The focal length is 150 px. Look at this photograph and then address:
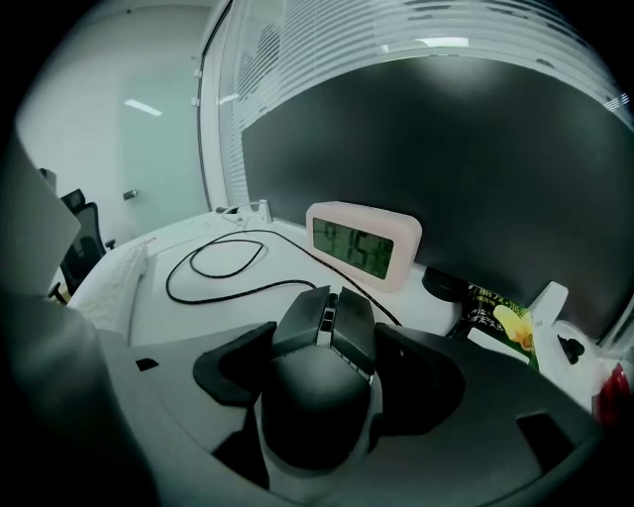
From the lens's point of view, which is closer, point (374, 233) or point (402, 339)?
point (402, 339)

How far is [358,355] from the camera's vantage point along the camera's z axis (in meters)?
0.078

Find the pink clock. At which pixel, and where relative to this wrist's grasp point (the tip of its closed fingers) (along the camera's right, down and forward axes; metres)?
(362, 247), offset (0.050, -0.057, 0.042)

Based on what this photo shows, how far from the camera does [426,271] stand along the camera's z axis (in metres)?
0.151

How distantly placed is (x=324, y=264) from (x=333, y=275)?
0.085 ft

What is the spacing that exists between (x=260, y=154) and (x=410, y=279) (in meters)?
0.393

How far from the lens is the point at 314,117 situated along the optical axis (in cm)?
17.8

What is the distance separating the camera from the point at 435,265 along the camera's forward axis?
148mm

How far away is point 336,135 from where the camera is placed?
0.170m

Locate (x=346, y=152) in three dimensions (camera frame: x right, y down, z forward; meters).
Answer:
(0.035, -0.130, 0.173)

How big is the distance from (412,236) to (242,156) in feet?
2.042

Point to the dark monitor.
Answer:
(446, 150)

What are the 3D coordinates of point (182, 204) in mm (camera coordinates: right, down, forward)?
(-796, -273, 668)

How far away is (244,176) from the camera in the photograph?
50.7 centimetres

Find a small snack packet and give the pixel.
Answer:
[500, 322]

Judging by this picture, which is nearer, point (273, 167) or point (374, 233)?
point (374, 233)

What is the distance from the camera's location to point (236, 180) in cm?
56.7

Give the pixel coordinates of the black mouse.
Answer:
[315, 407]

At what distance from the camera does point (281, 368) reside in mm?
77

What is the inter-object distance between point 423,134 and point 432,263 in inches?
5.53

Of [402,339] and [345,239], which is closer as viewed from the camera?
[402,339]
